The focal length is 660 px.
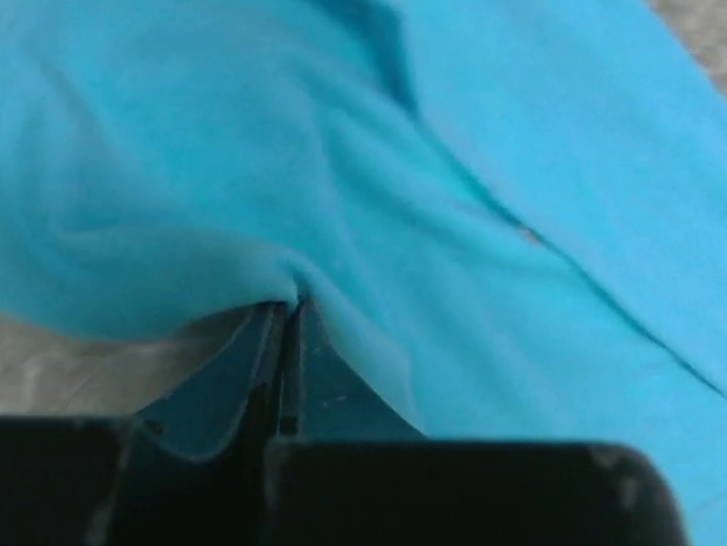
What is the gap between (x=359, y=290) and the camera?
0.197 m

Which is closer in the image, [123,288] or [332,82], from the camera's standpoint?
[123,288]

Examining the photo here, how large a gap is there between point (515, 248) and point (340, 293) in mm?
65

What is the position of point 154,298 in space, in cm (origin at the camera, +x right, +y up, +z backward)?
(-5.3, -0.7, -16.3)

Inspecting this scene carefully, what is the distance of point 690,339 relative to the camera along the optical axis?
0.268m

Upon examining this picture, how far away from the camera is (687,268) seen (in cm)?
26.5

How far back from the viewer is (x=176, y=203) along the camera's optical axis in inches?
6.57

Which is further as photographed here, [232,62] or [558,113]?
[558,113]

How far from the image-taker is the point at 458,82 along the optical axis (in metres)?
0.204

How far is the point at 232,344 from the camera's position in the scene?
111 millimetres

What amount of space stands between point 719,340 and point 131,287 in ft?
0.767

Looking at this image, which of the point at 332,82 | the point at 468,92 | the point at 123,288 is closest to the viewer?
the point at 123,288

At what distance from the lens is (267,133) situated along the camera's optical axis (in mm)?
177

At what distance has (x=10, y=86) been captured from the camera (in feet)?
0.474

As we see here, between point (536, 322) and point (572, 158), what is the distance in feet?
0.191

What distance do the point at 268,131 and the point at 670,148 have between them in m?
0.160

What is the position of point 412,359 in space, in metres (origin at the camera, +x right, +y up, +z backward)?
(0.015, -0.027, -0.210)

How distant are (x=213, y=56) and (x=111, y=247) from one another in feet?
0.186

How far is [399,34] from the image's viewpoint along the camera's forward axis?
18.9 centimetres

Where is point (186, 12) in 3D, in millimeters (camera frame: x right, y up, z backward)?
(-46, 68, -164)

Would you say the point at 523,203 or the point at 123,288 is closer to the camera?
the point at 123,288

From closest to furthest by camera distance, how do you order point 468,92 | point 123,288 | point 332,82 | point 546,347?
point 123,288, point 332,82, point 468,92, point 546,347

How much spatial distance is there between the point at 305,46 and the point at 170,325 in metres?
0.085
